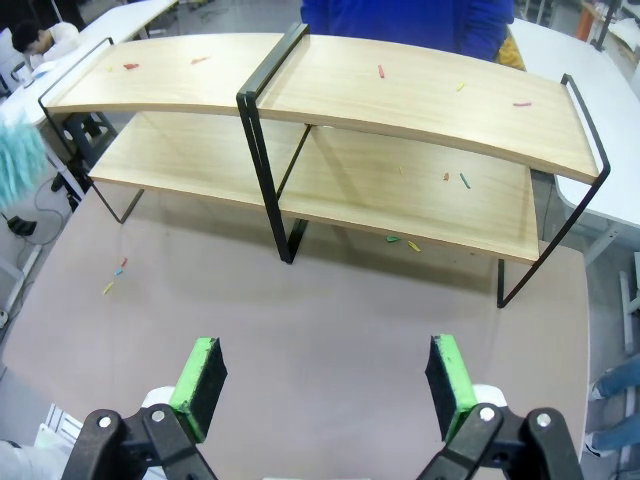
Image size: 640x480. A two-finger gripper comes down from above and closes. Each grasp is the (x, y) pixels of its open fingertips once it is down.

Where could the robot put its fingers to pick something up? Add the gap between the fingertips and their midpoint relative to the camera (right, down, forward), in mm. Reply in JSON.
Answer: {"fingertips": [[254, 63], [300, 65]], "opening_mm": 64, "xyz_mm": [-56, -233, 419]}

